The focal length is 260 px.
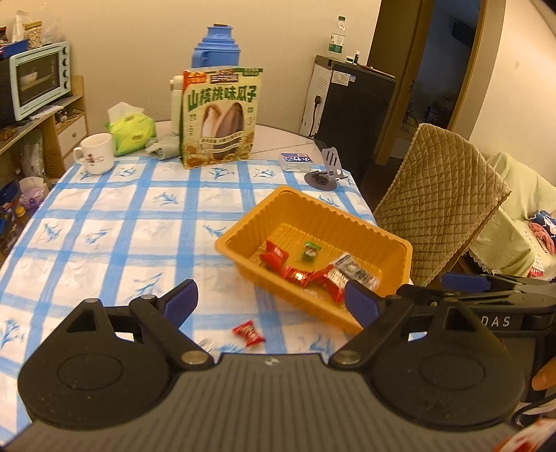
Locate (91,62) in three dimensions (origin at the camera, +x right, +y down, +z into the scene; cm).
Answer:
(-94.2, -82.3, 92.1)

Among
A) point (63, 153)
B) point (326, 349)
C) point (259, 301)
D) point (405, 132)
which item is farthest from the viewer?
point (405, 132)

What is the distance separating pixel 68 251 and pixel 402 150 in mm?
3495

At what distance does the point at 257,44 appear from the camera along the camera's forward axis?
3.379 ft

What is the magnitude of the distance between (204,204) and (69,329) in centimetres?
46.8

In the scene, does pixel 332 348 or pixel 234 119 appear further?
pixel 234 119

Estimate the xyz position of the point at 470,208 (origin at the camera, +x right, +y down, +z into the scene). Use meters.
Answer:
(0.624, -0.038, 0.640)

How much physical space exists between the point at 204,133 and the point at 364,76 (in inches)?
28.57

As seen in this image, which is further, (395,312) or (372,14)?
(372,14)

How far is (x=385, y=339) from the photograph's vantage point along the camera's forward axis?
6.6 cm

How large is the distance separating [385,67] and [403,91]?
1.063 ft

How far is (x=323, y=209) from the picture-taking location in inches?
18.59

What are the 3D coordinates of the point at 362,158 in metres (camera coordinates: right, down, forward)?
(0.417, -0.286, 1.126)

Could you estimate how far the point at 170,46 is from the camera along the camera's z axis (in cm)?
98.0

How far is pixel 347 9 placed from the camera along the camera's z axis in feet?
3.032

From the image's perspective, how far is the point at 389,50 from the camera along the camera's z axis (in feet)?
6.844

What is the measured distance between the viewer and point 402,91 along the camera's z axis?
2.236 meters

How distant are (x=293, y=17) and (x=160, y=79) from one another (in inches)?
28.21

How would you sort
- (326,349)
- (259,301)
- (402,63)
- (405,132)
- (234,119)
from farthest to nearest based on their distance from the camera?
(405,132) → (402,63) → (234,119) → (259,301) → (326,349)

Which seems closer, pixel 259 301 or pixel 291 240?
pixel 259 301

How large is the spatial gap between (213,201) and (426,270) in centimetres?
76.1

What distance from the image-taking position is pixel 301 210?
492 mm

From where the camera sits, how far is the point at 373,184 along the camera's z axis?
96.08 inches
